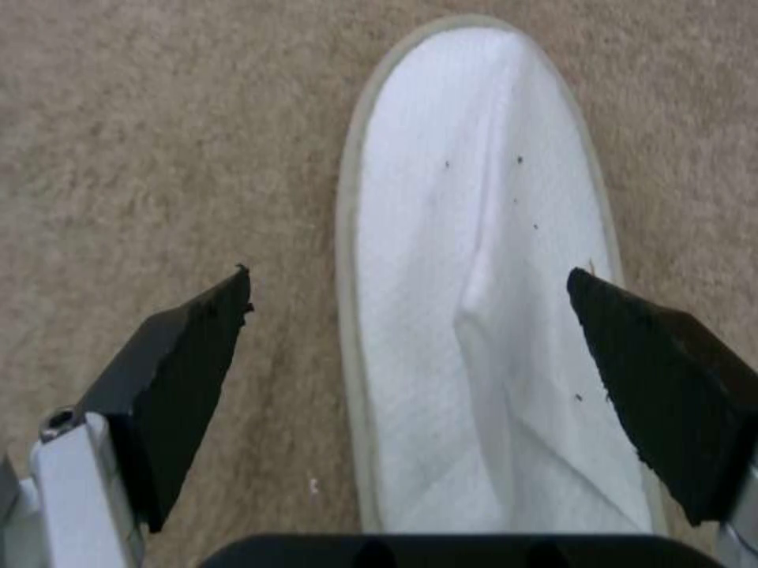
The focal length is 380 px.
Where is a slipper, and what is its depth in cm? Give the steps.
Location: (472, 202)
Edges: (338, 301), (620, 267)
Apparent size = √((620 - 338)² + (301 - 267)²) = 284 px
Physical size ≈ 11.2 cm
Distance = focal length · physical size / apparent size = 380 · 11.2 / 284 = 15.0 cm
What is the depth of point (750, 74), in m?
0.19
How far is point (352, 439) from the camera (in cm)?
12.7
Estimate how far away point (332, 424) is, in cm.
12.9
